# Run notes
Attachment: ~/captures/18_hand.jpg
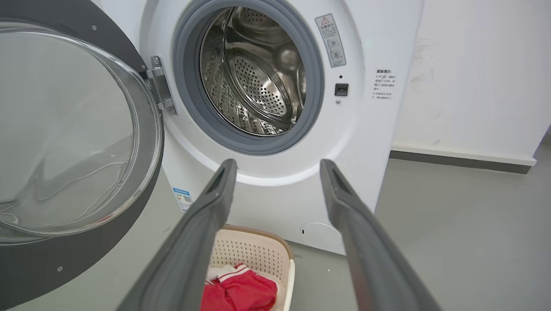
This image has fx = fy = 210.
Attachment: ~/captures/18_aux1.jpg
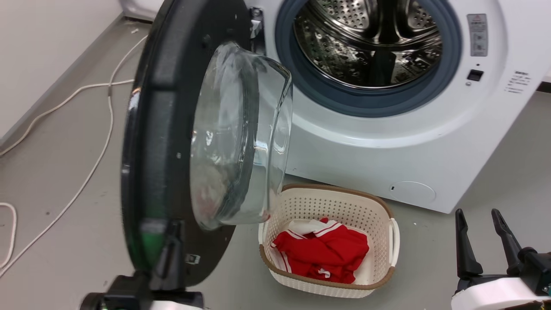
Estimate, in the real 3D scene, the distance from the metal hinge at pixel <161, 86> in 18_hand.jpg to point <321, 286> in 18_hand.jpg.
64.9 cm

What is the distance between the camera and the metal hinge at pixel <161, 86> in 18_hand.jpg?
50.8 cm

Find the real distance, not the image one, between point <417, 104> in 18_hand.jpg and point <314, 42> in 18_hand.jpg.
72.1 cm

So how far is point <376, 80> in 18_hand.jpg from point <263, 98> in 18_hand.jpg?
56.5 cm

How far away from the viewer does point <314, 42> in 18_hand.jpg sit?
35.8 cm

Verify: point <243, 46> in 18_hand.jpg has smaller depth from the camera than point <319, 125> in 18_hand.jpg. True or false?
false

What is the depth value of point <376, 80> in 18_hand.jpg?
33.6 cm

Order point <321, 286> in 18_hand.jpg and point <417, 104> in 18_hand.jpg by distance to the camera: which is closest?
point <321, 286> in 18_hand.jpg

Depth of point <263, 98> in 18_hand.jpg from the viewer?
85.0 cm

